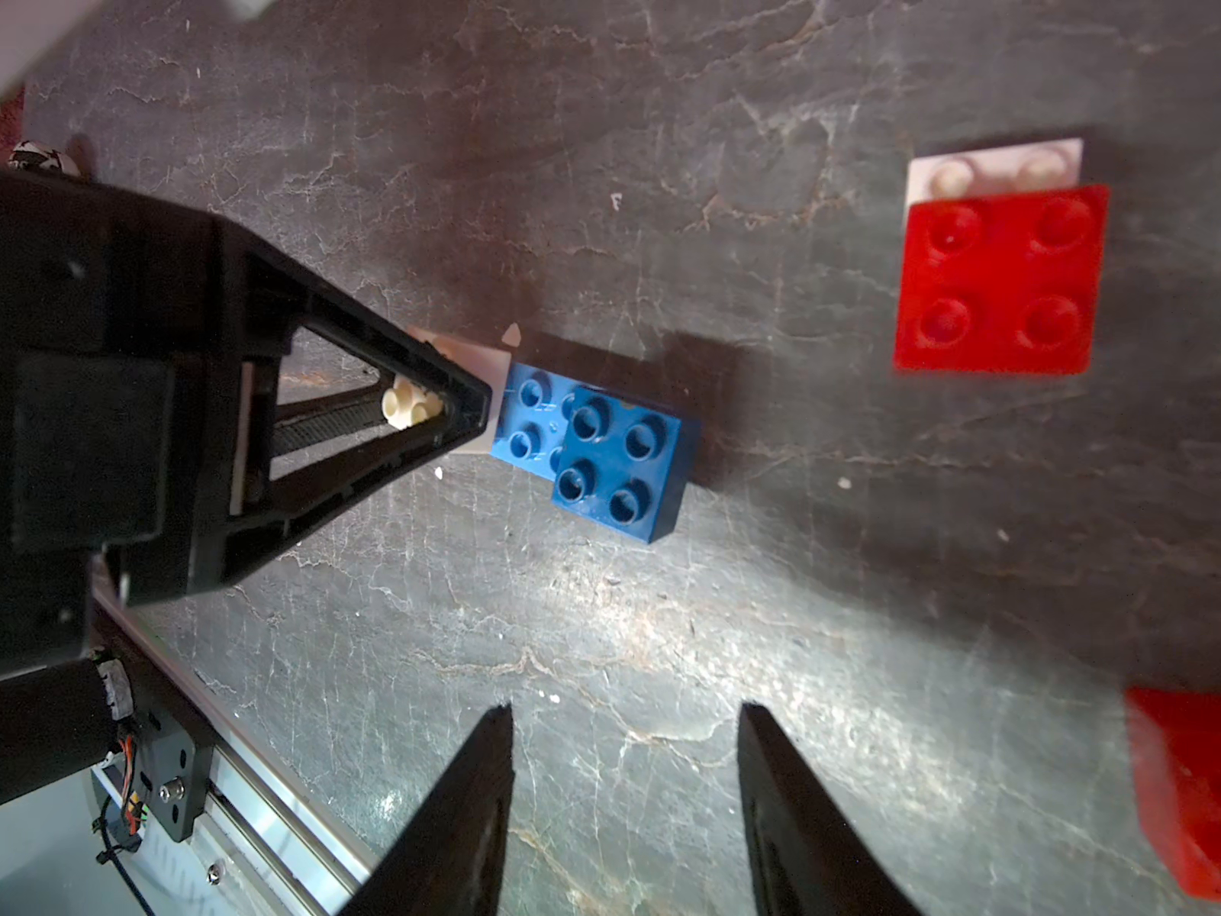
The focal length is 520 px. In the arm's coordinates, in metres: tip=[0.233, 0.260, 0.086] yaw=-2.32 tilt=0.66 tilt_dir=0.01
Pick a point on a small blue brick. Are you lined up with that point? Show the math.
Small blue brick: at (618, 468)
Spot straight below the gripper: (733, 621)
Error right in the image ≈ -0.019 m
Error up in the image ≈ 0.045 m
Image right, in the arm's axes = (cos(yaw), sin(yaw)) = (cos(-2.32), sin(-2.32)) = (-0.681, -0.732)
Image up, in the arm's axes = (-sin(yaw), cos(yaw)) = (0.732, -0.681)
Move = error right × image right + error up × image up = -0.019 × (-0.681, -0.732) + 0.045 × (0.732, -0.681) = (0.046, -0.017) m
Goal = tip + move = (0.233, 0.260) + (0.046, -0.017) = (0.279, 0.243) m
Length of the move = √(0.046² + (-0.017)²) = 0.049 m
Lined up (within 0.02 m)? 0.049 ≥ 0.02, so no
